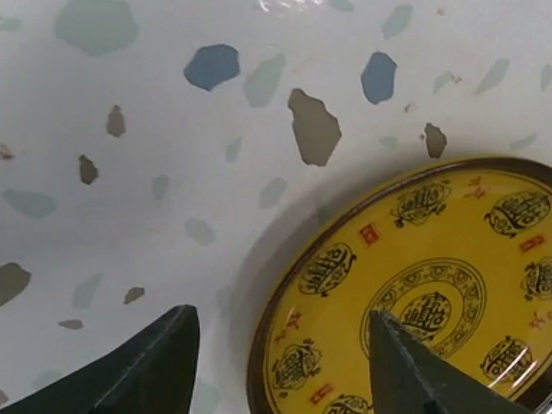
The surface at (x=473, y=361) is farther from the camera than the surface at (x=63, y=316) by 5.1 centimetres.
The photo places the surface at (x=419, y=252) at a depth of 20.0 centimetres.
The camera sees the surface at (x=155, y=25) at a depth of 15.1 centimetres.
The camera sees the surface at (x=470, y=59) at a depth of 17.8 centimetres.
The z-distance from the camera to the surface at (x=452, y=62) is 17.7 centimetres.
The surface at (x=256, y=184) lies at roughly 17.9 centimetres from the camera.
